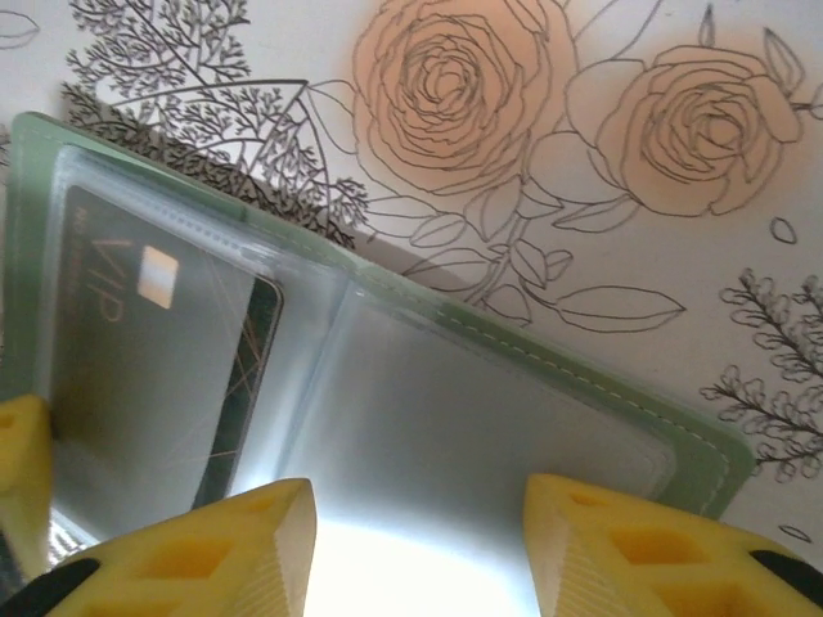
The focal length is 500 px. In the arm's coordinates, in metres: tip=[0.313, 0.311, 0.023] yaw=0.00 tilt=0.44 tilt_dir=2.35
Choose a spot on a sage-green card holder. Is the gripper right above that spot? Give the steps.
Sage-green card holder: pixel (418, 408)
Going straight down, the gripper lands at: (433, 480)
Gap right in the image ≈ -0.003 m
Gap up in the image ≈ 0.015 m
Image right, in the arm's axes = (cos(yaw), sin(yaw)) = (cos(0.00), sin(0.00)) = (1.000, 0.000)
Image up, in the arm's axes = (-sin(yaw), cos(yaw)) = (0.000, 1.000)
Move = gap right * image right + gap up * image up = -0.003 * (1.000, 0.000) + 0.015 * (0.000, 1.000) = (-0.003, 0.015) m
Goal = tip + move = (0.313, 0.311) + (-0.003, 0.015) = (0.310, 0.326) m
Length of the move = sqrt((-0.003)^2 + 0.015^2) = 0.015 m
Lined up (within 0.02 m)? 0.015 < 0.02, so yes
